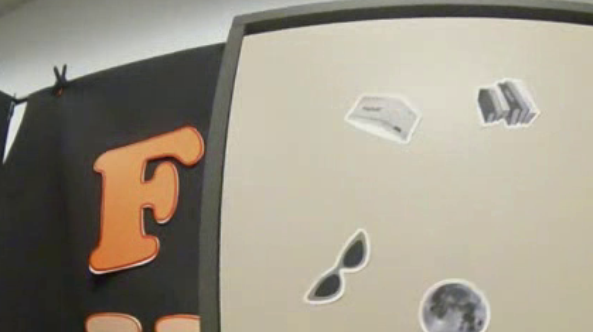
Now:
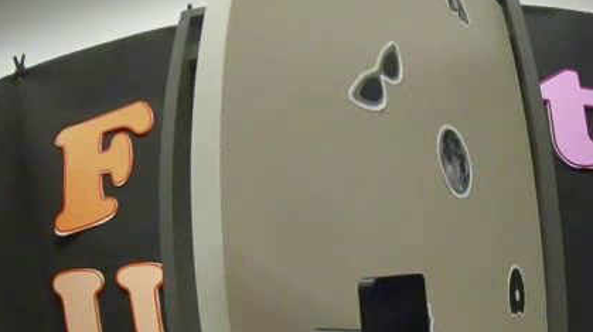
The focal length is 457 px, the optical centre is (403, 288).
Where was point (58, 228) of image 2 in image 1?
[93, 265]
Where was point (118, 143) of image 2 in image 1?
[162, 173]
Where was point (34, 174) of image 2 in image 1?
[71, 200]
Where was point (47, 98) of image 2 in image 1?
[89, 115]
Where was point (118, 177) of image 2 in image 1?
[161, 213]
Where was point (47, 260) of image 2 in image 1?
[80, 298]
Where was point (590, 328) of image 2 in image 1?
out of view
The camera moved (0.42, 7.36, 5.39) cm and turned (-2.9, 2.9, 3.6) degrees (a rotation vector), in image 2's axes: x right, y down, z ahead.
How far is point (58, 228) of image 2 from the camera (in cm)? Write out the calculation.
Match in image 1: (93, 265)
Lens distortion: too large to triangulate
Depth by eye ≈ 76.0 cm
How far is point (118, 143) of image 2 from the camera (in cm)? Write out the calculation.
Match in image 1: (162, 173)
Lens distortion: too large to triangulate
Depth by eye ≈ 77.9 cm
